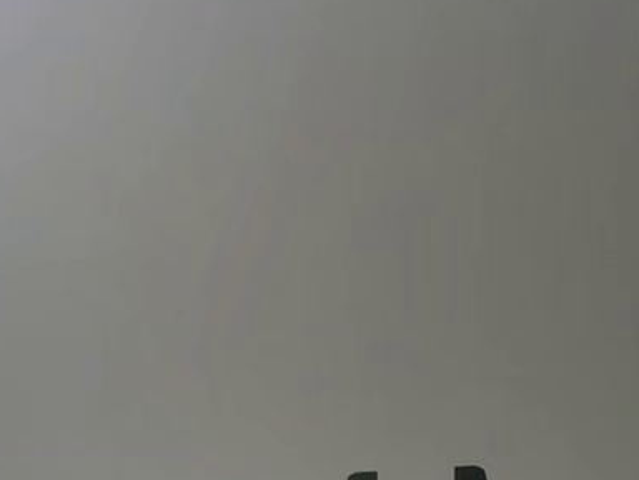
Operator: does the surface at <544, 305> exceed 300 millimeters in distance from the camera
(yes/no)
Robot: Yes.
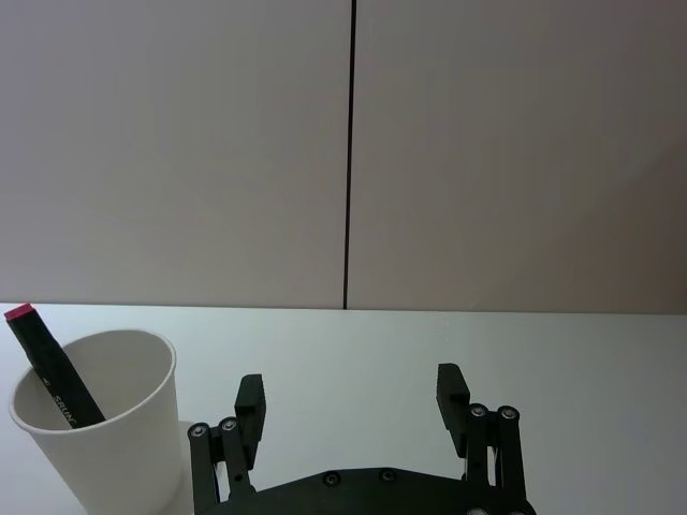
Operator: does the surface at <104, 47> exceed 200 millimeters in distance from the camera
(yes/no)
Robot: Yes.
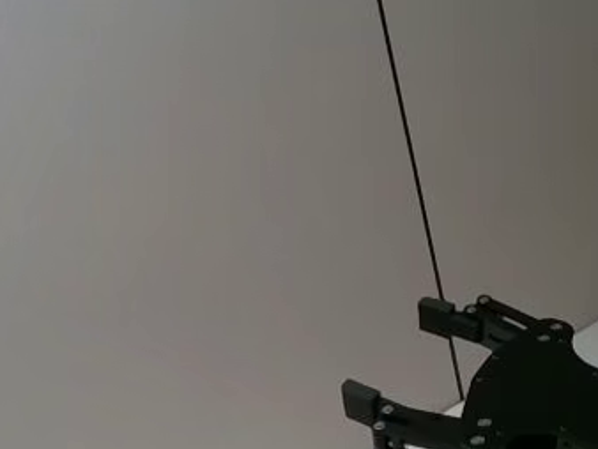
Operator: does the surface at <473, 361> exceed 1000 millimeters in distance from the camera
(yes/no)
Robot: No.
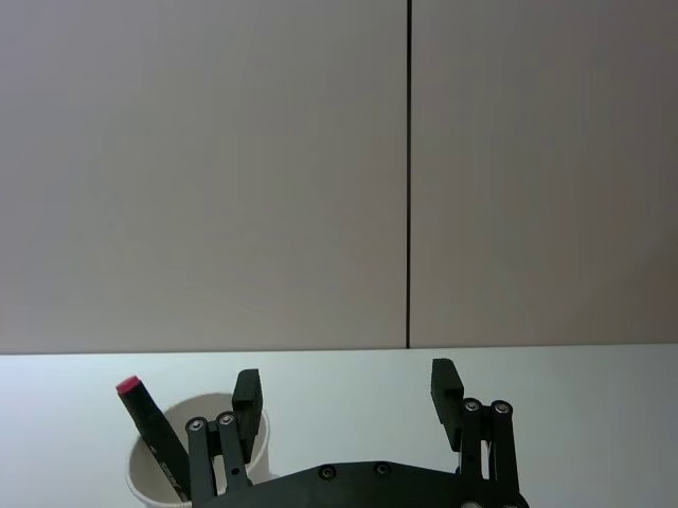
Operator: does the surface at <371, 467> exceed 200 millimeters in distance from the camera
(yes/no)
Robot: No.
